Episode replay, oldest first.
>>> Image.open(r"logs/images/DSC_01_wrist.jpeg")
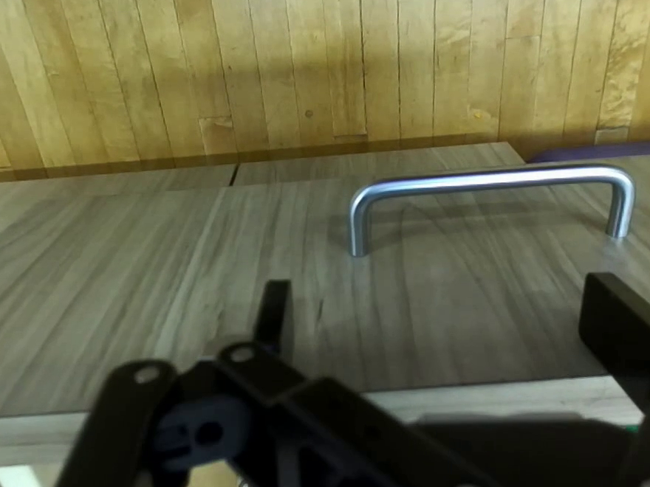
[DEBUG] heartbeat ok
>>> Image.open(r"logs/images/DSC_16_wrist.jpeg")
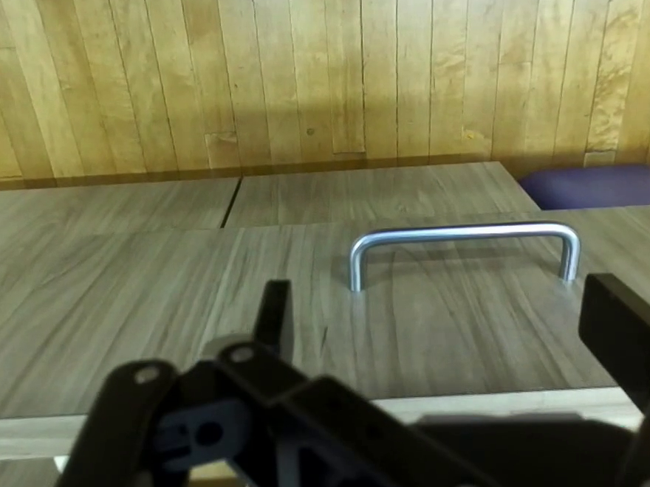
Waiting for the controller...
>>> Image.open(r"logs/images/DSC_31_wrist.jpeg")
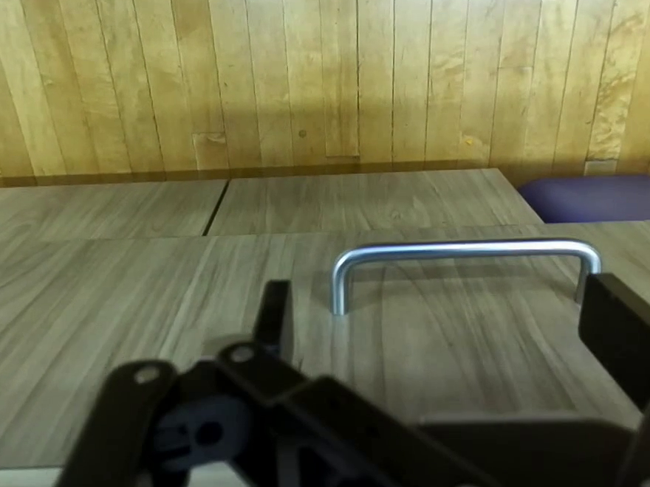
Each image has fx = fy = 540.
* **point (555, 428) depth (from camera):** 9 cm
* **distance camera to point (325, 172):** 96 cm
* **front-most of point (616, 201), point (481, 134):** point (616, 201)
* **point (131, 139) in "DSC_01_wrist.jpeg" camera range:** 95 cm
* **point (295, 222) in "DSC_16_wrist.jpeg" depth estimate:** 74 cm
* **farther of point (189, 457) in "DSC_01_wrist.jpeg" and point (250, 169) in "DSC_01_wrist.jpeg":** point (250, 169) in "DSC_01_wrist.jpeg"
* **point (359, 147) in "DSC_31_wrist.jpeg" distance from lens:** 94 cm
